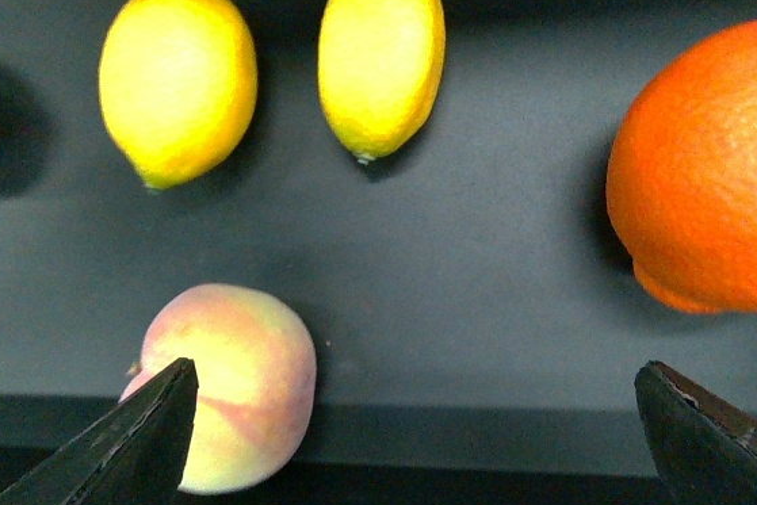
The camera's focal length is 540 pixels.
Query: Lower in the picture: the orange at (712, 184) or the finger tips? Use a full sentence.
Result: In the picture, the finger tips appear lower than the orange at (712, 184).
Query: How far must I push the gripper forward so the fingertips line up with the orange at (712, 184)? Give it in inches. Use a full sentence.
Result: Looking down the gripper's axis, the fingertips are behind the orange at (712, 184) by 2.6in.
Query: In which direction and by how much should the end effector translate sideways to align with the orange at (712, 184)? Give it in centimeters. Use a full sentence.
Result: The lateral offset of the orange at (712, 184) from the gripper fingertips is 9.0cm to the right.
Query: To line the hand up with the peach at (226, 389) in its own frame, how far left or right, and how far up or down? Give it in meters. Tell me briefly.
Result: Go 0.058m to the left and 0.065m down.
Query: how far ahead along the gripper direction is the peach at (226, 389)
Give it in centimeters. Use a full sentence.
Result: The remaining forward travel before the fingers are even with the peach at (226, 389) is 6.5cm.
